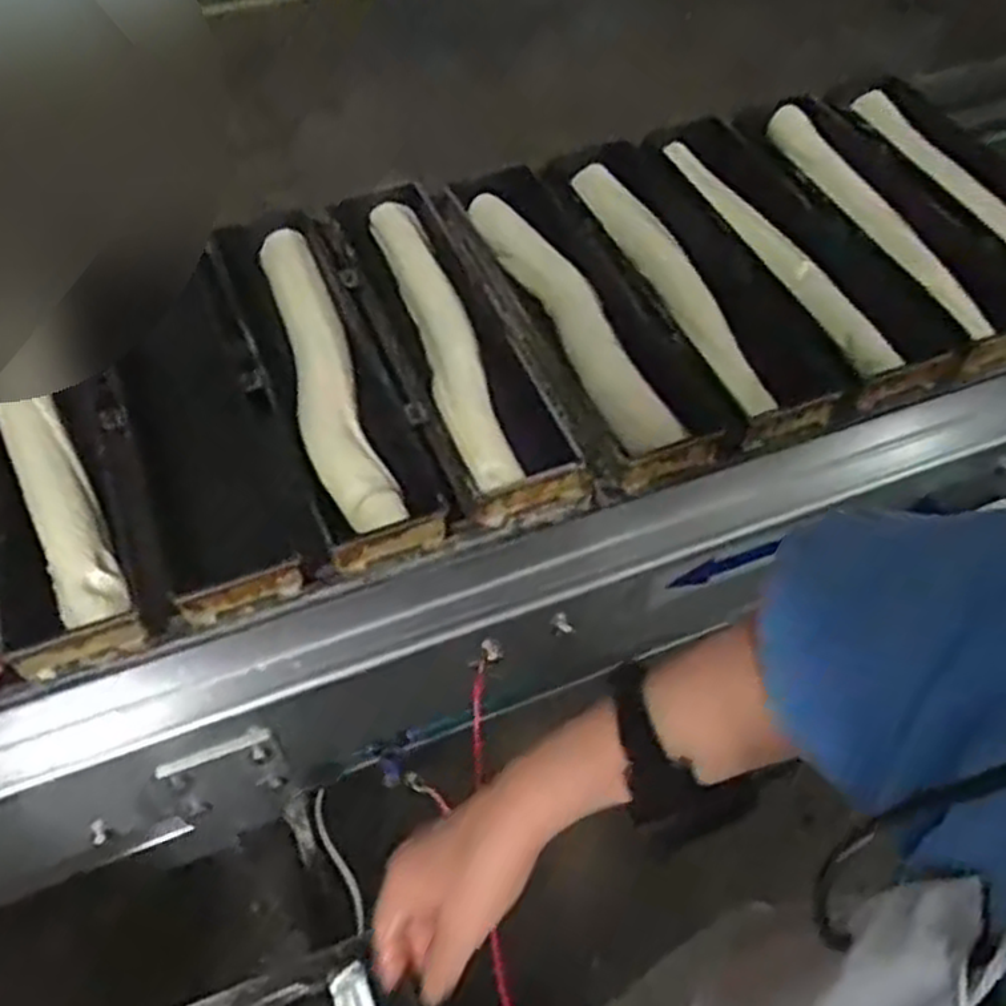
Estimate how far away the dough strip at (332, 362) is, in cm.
80.8
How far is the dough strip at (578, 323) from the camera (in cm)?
86.6
